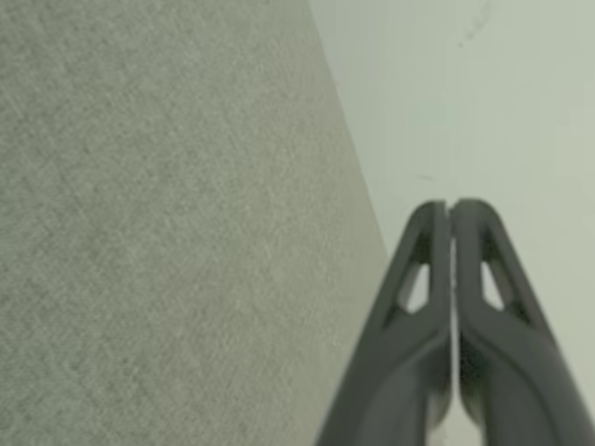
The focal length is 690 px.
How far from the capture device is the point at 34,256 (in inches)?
6.91

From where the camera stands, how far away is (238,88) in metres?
0.27

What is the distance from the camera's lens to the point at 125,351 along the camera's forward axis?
0.665ft

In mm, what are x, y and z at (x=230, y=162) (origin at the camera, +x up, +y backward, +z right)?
(23, -259, -24)

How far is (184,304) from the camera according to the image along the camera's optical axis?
0.23 meters

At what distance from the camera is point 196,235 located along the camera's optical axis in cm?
23.6

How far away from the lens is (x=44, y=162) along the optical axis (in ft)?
0.59

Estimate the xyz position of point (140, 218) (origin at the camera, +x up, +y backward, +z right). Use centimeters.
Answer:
(0.2, -21.0, -4.4)

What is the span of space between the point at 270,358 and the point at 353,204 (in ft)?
0.41

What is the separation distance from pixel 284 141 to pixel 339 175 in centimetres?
7.1

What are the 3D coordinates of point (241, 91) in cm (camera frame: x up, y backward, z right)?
(5.1, -26.9, -2.1)

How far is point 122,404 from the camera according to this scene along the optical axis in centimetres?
20.2

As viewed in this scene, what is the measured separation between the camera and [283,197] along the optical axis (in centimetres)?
30.0

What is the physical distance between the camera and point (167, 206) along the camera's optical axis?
0.22m
